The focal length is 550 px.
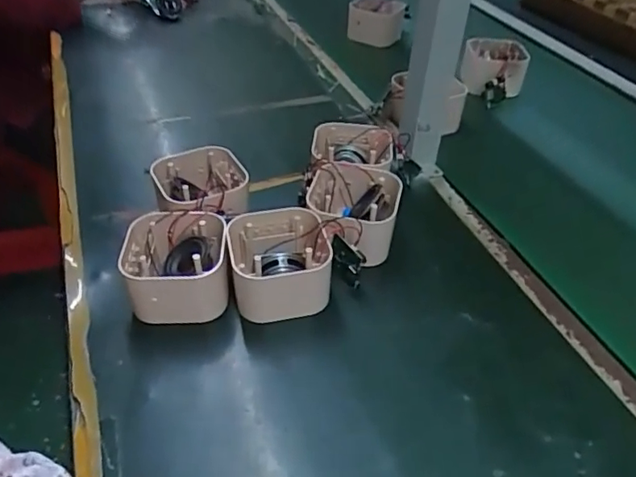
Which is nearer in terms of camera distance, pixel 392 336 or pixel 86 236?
pixel 392 336

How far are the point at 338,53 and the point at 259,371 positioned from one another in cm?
78.4

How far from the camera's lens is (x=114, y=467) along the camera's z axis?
39.6cm

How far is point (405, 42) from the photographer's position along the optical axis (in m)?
1.008

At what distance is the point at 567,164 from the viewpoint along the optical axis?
0.809 m

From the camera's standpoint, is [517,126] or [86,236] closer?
[86,236]

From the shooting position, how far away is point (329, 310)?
0.510m

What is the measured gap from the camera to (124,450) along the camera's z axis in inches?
15.94

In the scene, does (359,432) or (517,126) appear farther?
(517,126)

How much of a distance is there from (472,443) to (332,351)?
135 mm

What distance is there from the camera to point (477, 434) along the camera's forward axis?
1.374 feet

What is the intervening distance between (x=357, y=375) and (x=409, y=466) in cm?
8.4

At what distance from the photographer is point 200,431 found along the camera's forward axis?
42.1cm

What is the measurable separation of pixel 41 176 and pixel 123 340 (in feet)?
2.595

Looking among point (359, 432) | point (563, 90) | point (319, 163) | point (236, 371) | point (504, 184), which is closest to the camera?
point (359, 432)

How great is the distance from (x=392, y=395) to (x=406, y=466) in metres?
0.059

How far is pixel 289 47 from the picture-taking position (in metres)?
0.971

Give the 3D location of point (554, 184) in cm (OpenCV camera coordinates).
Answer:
(32.1, -7.4, 75.1)

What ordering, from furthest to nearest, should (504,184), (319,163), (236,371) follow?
(504,184) > (319,163) > (236,371)

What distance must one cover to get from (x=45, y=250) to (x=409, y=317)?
4.070 feet

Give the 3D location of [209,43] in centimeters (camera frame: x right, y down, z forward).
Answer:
(-21.0, -37.5, 106.7)

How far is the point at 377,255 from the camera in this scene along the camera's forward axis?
1.776 ft

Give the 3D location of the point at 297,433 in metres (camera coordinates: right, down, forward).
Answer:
(-0.016, 0.150, 0.425)
